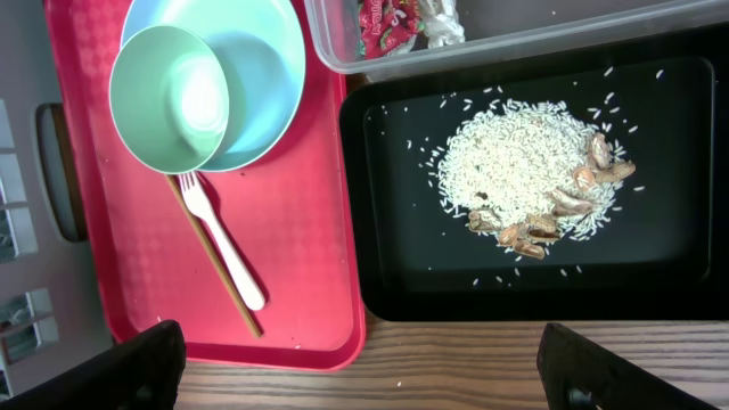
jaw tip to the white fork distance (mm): 311
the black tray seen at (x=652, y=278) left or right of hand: right
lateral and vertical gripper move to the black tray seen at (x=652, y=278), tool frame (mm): right 220; down 96
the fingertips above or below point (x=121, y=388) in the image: above
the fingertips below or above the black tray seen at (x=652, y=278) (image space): below
